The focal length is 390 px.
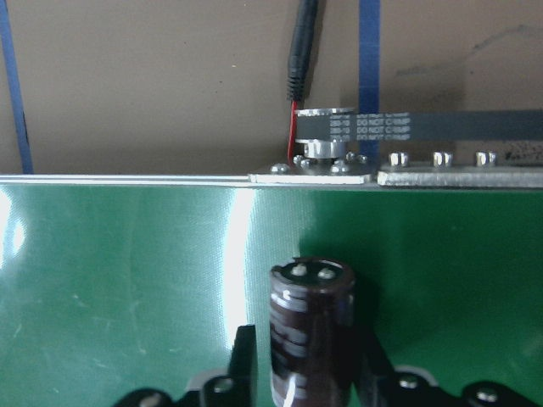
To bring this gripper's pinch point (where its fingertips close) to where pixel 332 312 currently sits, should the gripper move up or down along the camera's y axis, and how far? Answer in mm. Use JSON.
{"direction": "up", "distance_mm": 22}

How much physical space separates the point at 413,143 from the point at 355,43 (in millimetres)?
58

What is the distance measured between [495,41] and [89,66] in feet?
0.760

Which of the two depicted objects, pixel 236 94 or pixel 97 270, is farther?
pixel 236 94

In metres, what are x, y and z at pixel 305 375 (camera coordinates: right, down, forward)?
(0.010, 0.061, 0.136)

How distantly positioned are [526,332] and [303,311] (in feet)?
0.263

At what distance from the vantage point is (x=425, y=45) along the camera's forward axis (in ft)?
0.617

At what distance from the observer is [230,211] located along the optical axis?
16.5cm

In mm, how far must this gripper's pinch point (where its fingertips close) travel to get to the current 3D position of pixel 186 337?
61

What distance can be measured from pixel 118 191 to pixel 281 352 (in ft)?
0.344

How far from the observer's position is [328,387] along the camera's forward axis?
0.137 meters

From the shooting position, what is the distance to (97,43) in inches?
9.64

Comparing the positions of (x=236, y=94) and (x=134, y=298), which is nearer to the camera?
(x=134, y=298)

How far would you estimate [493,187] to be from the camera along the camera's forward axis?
5.17 inches

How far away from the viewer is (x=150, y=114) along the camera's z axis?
0.244m

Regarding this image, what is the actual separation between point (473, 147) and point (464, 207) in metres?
0.066

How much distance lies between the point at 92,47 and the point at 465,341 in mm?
260

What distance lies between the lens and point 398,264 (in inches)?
5.79

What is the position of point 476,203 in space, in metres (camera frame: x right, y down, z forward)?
(0.068, 0.001, 0.133)

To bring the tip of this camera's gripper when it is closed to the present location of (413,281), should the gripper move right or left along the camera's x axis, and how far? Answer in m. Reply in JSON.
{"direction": "right", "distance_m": 0.040}

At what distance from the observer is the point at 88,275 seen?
0.657ft

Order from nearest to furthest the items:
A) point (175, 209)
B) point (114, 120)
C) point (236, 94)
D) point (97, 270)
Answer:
point (175, 209) < point (97, 270) < point (236, 94) < point (114, 120)

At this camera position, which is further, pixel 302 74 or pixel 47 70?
pixel 47 70

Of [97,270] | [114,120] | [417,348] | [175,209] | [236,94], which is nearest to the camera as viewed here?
[417,348]

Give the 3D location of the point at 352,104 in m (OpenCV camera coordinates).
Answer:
(0.040, -0.050, 0.205)

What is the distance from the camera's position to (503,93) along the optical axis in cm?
18.2

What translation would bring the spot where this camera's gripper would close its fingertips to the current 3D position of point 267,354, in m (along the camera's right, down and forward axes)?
(-0.015, 0.008, 0.014)
